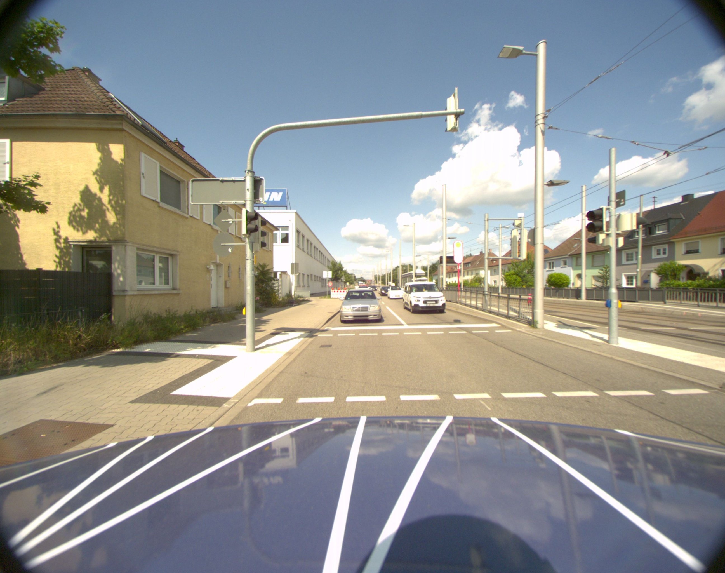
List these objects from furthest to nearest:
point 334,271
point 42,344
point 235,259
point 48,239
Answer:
point 334,271 → point 235,259 → point 48,239 → point 42,344

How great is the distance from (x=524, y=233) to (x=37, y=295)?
1584 cm

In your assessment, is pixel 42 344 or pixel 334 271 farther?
pixel 334 271

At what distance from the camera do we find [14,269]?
7094 millimetres

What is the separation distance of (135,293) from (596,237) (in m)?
12.7

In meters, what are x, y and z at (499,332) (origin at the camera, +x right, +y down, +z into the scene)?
(4.46, 1.41, 8.40)

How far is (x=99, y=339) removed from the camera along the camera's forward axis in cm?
587

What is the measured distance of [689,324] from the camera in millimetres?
9512

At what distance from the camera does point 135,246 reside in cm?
762

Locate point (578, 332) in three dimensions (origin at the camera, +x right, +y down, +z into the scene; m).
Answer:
(6.49, 1.31, 7.69)

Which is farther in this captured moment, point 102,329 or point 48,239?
point 48,239

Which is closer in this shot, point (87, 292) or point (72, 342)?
point (72, 342)

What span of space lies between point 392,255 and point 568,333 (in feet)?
154

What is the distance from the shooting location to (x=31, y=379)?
429cm

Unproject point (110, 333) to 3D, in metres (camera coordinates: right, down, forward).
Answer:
(-5.81, 1.02, 5.84)

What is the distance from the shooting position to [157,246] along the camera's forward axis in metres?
8.44

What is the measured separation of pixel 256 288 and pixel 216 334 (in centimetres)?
910

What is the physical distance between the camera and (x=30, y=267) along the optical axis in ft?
23.4

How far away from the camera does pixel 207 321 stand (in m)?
9.75

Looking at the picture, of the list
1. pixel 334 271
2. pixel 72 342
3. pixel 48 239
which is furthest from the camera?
pixel 334 271

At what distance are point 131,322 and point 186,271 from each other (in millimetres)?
3001

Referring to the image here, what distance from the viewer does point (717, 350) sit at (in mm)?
5791

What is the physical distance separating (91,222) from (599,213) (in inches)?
513
